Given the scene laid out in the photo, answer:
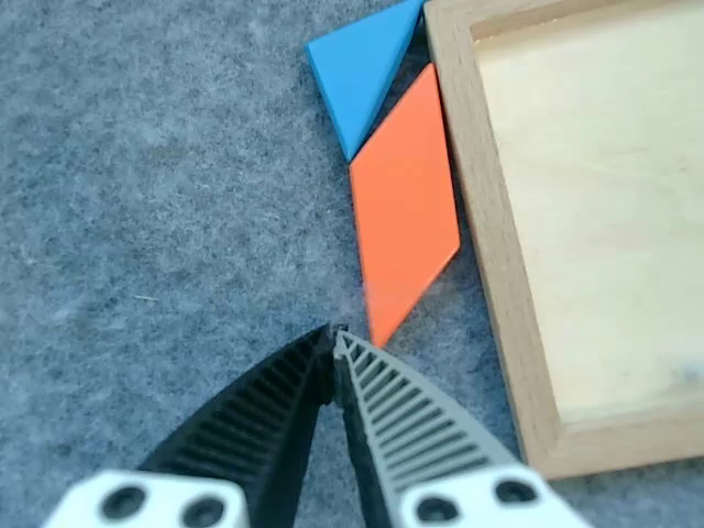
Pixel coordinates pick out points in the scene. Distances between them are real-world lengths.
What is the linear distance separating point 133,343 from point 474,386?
0.092m

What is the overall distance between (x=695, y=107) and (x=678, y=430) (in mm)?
78

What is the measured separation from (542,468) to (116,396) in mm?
111

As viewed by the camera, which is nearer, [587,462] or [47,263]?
[587,462]

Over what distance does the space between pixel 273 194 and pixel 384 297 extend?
4.2cm

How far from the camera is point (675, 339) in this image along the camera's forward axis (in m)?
0.120

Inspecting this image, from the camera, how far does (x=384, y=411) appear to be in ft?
0.294

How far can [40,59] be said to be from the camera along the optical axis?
14.5cm

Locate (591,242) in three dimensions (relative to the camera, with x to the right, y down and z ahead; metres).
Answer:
(0.059, -0.005, 0.124)

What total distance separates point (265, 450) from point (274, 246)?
6.2 centimetres

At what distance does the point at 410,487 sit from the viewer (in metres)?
0.072

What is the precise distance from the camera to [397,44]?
0.127m

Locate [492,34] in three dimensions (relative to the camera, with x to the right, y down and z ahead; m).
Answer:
(0.036, -0.059, 0.129)

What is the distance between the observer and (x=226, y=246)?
0.446 ft

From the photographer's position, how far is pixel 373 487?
0.269ft

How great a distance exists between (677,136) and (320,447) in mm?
119

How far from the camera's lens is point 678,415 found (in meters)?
0.114

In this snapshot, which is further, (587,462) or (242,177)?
(242,177)

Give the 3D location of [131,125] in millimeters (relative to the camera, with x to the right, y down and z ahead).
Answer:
(-62, -39, 141)

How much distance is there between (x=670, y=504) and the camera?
0.120m

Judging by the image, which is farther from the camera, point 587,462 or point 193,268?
point 193,268
